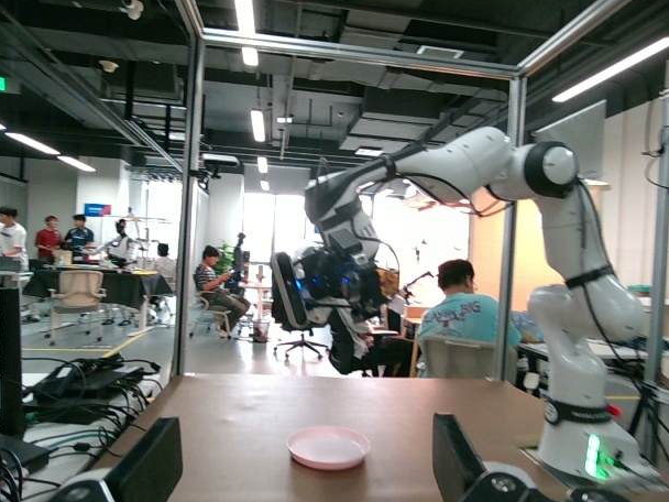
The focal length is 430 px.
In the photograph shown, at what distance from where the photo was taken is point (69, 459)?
33.35 inches

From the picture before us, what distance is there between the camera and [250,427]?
3.497 ft

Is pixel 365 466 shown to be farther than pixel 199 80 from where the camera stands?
No

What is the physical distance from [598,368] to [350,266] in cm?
62.0

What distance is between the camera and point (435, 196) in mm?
818

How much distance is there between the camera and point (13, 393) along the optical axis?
0.928 m

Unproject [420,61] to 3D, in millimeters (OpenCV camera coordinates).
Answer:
(305, -671, 1517)

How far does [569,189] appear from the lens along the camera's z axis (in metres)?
0.819

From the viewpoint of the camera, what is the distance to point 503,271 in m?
1.642

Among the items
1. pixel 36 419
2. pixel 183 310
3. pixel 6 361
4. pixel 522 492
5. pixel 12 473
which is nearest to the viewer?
pixel 522 492

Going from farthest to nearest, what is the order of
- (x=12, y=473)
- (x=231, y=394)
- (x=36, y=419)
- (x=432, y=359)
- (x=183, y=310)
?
1. (x=432, y=359)
2. (x=183, y=310)
3. (x=231, y=394)
4. (x=36, y=419)
5. (x=12, y=473)

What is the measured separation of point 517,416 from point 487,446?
10.75 inches

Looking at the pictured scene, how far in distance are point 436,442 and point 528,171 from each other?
0.763m

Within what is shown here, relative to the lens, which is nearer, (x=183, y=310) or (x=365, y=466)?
(x=365, y=466)

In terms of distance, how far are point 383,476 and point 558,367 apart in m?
0.453

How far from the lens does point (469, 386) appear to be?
60.44 inches

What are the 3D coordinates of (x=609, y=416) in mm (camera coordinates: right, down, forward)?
(598, 361, 910)

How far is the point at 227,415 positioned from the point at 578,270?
92.5 centimetres

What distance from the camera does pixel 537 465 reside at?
934 millimetres

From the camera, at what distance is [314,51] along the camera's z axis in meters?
1.490

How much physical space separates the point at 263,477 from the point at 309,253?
1.537ft

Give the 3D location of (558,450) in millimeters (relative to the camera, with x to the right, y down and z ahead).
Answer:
(493, 440, 919)
